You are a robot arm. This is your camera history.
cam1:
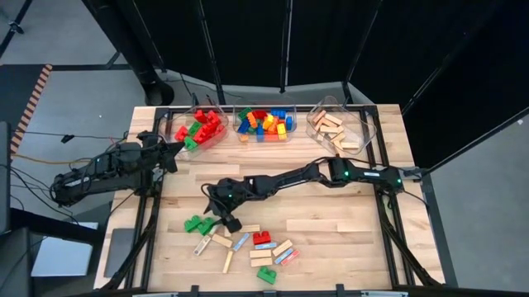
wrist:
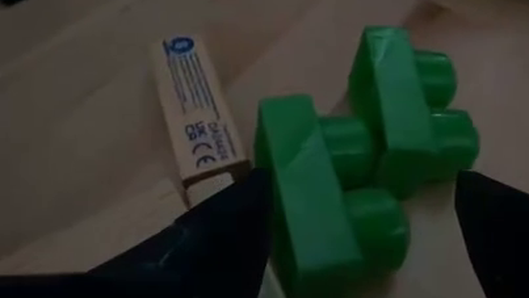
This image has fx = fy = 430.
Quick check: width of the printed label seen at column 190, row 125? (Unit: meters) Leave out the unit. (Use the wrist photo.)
0.025
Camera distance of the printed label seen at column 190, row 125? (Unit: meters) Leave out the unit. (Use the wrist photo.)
0.164
